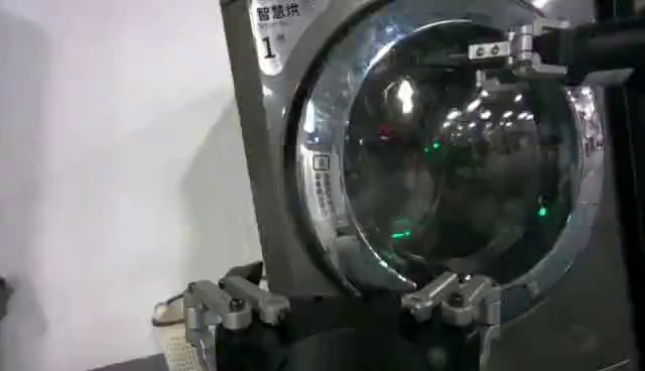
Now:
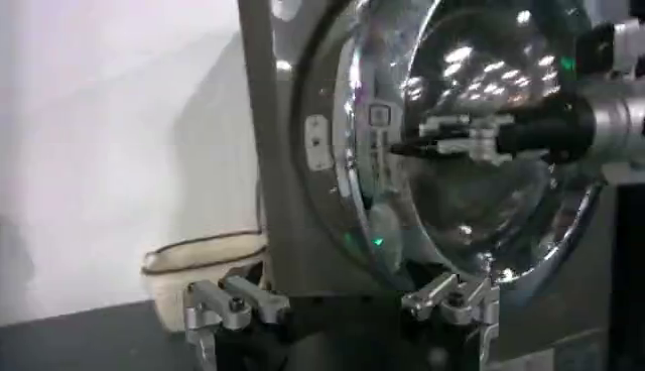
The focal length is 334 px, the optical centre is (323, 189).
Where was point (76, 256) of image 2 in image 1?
[88, 312]
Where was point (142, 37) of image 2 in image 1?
[152, 100]
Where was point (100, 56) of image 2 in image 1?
[113, 120]
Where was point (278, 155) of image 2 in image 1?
[270, 199]
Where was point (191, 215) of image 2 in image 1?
[201, 263]
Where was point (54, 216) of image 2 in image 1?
[69, 273]
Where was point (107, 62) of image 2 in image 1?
[120, 124]
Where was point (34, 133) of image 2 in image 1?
[53, 194]
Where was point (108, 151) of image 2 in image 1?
[120, 207]
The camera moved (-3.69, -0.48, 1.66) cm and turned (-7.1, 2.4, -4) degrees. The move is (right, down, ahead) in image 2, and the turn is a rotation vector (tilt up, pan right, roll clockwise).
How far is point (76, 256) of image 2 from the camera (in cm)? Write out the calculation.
Same point in image 1: (88, 312)
Lens distortion: small
Corrected for the turn = (88, 312) rotated by (7.1, -2.4, 4) degrees = (68, 253)
Disparity in x = 68 - 76 = -8 px, too small to triangulate
Depth by eye: about 113.5 cm
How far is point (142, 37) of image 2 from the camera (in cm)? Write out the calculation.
Same point in image 1: (152, 100)
Lens distortion: small
Corrected for the turn = (152, 100) rotated by (7.1, -2.4, 4) degrees = (134, 38)
Disparity in x = 134 - 142 = -8 px, too small to triangulate
Depth by eye: about 112.8 cm
